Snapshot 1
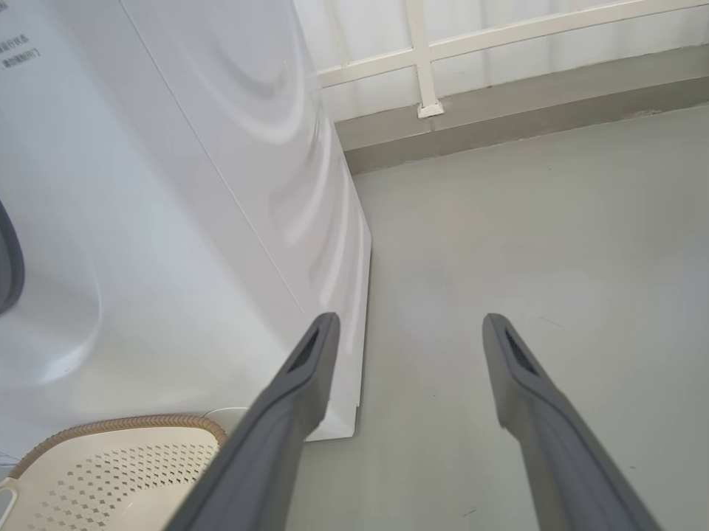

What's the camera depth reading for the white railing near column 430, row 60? 97.7 cm.
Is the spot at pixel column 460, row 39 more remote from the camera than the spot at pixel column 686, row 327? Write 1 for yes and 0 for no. 1
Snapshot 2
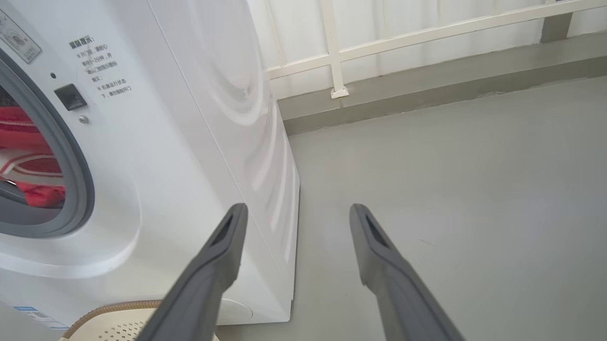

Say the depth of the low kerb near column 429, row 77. Roughly 106.8 cm from the viewpoint.
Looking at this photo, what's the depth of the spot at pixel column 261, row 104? Looks like 52.3 cm.
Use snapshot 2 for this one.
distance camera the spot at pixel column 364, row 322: Estimated at 45.0 cm.
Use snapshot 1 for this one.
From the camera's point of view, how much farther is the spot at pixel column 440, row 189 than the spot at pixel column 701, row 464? Approximately 56.2 cm.
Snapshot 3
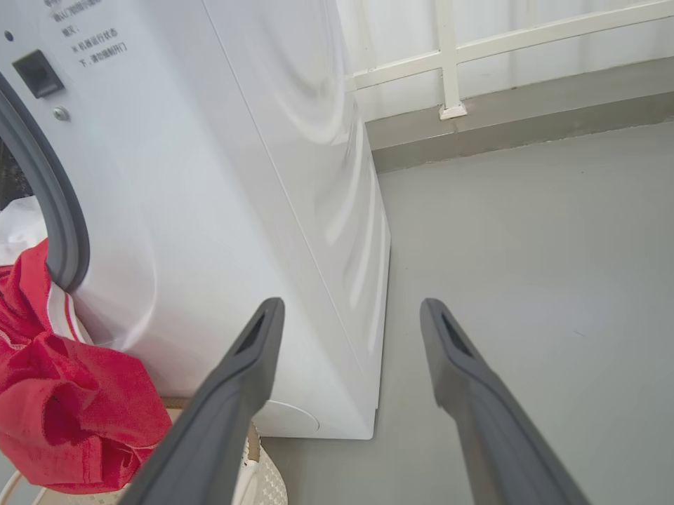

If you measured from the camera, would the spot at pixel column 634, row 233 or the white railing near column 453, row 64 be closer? The spot at pixel column 634, row 233 is the nearer one.
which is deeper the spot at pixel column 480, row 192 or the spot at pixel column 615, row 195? Probably the spot at pixel column 480, row 192.
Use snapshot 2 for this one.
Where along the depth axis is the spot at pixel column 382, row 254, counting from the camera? It's roughly 8.4 cm from the lens.
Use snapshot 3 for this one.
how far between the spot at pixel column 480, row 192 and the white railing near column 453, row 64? Around 38.2 cm.
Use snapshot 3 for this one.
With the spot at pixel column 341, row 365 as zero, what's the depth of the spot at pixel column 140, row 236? I'd say -8.4 cm.
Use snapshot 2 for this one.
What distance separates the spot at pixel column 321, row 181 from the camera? About 80.5 cm.
